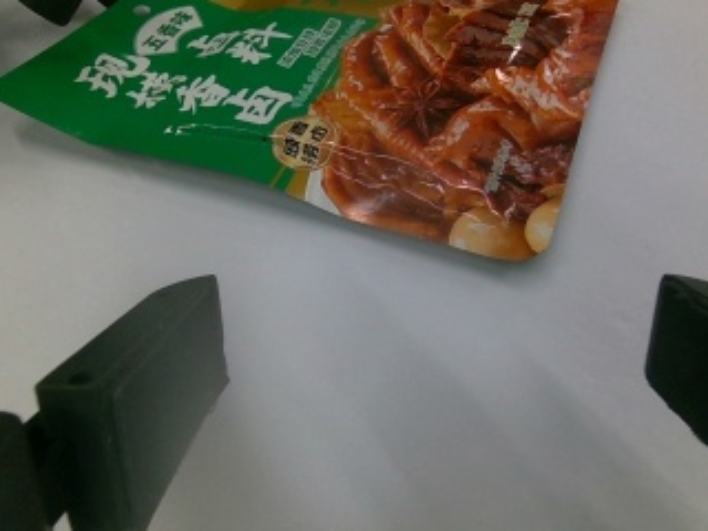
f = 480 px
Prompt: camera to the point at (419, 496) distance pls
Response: 11.8cm

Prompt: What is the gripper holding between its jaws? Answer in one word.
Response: Nothing

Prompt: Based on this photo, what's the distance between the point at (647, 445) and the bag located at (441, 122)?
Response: 12.0cm

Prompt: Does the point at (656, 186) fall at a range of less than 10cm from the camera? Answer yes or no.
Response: no

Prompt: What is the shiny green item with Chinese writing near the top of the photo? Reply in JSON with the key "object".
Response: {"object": "food packet"}

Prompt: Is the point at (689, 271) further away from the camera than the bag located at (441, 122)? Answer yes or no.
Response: no

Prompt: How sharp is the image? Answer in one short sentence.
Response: The image is a little soft and grainy.

